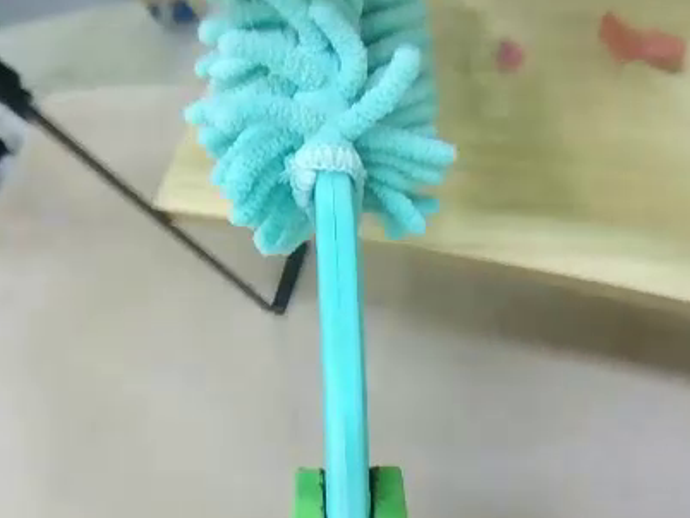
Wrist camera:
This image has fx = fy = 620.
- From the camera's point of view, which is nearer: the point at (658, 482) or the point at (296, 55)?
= point at (296, 55)
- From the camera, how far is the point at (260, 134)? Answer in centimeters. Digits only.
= 14.6
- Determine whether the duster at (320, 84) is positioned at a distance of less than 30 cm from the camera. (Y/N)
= Y.
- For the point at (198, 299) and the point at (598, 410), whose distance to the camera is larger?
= point at (198, 299)
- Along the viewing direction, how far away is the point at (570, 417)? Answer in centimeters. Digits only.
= 36.3
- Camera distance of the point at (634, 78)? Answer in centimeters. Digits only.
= 26.3
